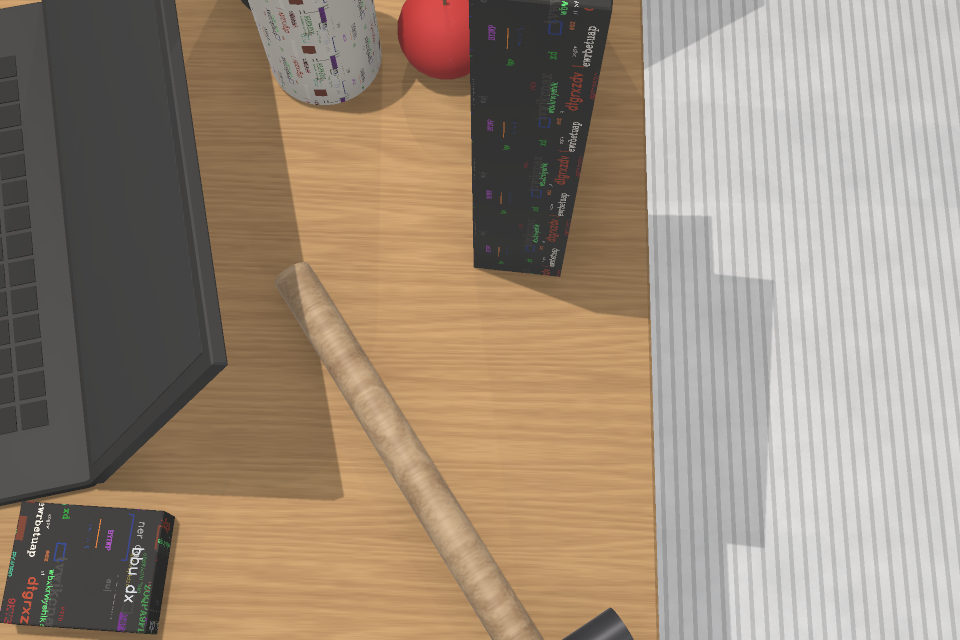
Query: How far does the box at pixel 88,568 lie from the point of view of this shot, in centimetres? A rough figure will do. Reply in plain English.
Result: 63 cm, roughly.
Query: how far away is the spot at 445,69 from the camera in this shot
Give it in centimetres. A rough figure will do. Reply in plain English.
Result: It's about 73 cm away.
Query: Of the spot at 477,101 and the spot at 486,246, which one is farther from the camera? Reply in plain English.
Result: I think the spot at 486,246.
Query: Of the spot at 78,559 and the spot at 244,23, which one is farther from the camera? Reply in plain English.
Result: The spot at 244,23 is further away.
